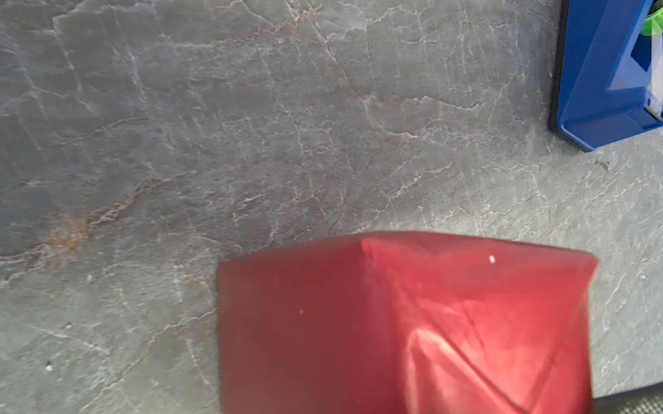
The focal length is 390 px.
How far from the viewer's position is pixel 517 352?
84 millimetres

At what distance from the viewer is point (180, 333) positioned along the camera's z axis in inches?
7.00

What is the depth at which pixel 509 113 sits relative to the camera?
0.299 m

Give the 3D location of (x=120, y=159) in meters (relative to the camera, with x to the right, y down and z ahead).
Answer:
(-0.085, -0.017, 0.173)

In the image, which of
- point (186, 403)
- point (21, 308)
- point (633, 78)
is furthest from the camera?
point (633, 78)

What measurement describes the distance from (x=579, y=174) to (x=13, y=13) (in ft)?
1.262

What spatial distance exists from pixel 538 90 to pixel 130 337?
324 mm

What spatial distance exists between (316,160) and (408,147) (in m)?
0.065

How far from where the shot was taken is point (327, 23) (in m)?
0.226

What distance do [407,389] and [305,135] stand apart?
0.526ft

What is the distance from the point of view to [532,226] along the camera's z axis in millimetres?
307

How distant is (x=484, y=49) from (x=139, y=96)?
0.227 meters

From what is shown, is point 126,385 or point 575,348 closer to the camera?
point 575,348

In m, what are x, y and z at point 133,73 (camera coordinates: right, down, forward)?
(-0.080, -0.050, 0.179)

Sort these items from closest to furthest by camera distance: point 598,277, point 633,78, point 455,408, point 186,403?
1. point 455,408
2. point 186,403
3. point 633,78
4. point 598,277

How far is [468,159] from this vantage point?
0.273m

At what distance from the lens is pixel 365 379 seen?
76mm

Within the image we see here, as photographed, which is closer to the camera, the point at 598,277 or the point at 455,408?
the point at 455,408

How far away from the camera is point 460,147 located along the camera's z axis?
0.889 feet

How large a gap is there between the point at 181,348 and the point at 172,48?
123mm

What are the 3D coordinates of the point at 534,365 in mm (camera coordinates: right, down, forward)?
(48, 35, 87)

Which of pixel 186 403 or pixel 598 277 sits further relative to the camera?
pixel 598 277

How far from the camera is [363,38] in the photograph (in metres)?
0.237
